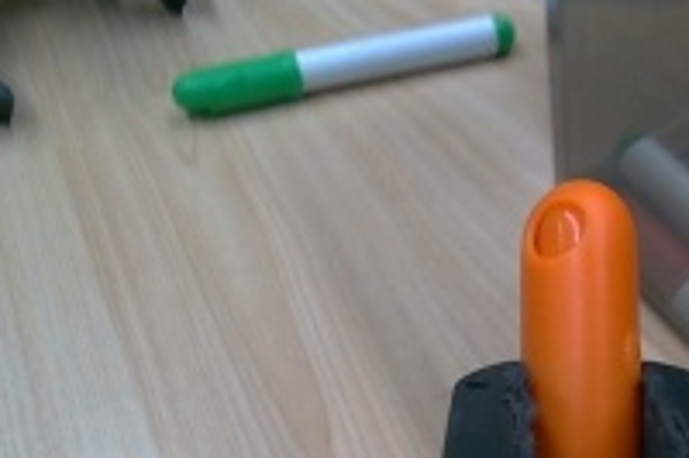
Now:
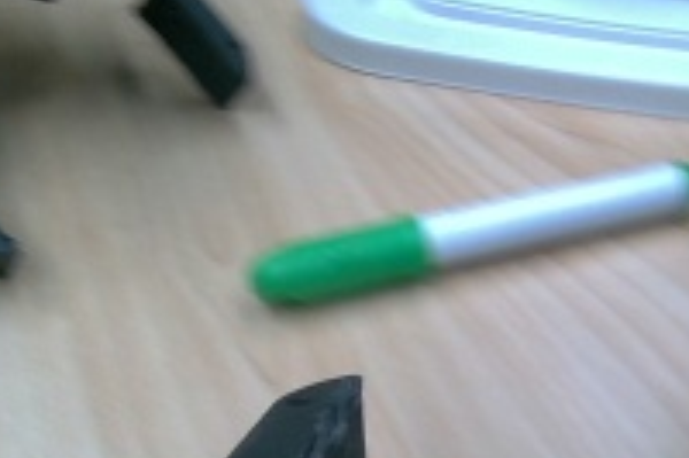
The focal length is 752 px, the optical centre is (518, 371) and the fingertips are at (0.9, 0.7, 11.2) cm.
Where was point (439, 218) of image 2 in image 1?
[312, 52]
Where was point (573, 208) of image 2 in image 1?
[414, 47]
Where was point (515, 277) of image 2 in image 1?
[369, 96]
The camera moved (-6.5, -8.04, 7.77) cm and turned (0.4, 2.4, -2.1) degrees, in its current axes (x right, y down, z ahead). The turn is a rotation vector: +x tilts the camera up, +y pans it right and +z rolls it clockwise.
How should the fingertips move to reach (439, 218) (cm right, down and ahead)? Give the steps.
Match in image 1: (312, 52)
Lens distortion: small
Without the rotation = (312, 52) rotated by (-0.4, -2.4, 2.1) degrees = (290, 46)
Parallax in y = 46 - 218 = -172 px
Pixels from centre = 46 - 371 = -325 px
Depth = (focal length * move down - pixels from centre * move ahead) / parallax = (752 * (-8.04) - (-325) * 7.77) / (-172) = (-6046.08 - (-2525.25)) / (-172) = -3520.83 / (-172) = 20.5 cm
Right of the camera = (x - centre x) * depth / focal length = (439 - 518) * 20.5 / 752 = -2.2 cm
Down from the camera = (y - centre y) * depth / focal length = (218 - 371) * 20.5 / 752 = -4.2 cm
From the fingertips = (right, down, depth) - fingertips = (-2.2, -4.2, 20.5) - (0.9, 0.7, 11.2) = (-3.1, -4.9, 9.3) cm
Would the fingertips close on that exact spot? no
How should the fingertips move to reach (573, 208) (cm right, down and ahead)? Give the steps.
Match in image 1: (414, 47)
Lens distortion: small
Without the rotation = (414, 47) rotated by (-0.4, -2.4, 2.1) degrees = (394, 47)
Parallax in x = 394 - 573 = -179 px
Pixels from centre = 394 - 518 = -124 px
Depth = (focal length * move right - pixels from centre * move ahead) / parallax = (752 * (-6.5) - (-124) * 7.77) / (-179) = (-4888 - (-963.48)) / (-179) = -3924.52 / (-179) = 21.9 cm
Right of the camera = (x - centre x) * depth / focal length = (573 - 518) * 21.9 / 752 = 1.6 cm
Down from the camera = (y - centre y) * depth / focal length = (208 - 371) * 21.9 / 752 = -4.7 cm
From the fingertips = (right, down, depth) - fingertips = (1.6, -4.7, 21.9) - (0.9, 0.7, 11.2) = (0.7, -5.4, 10.7) cm
Would the fingertips close on that exact spot? no
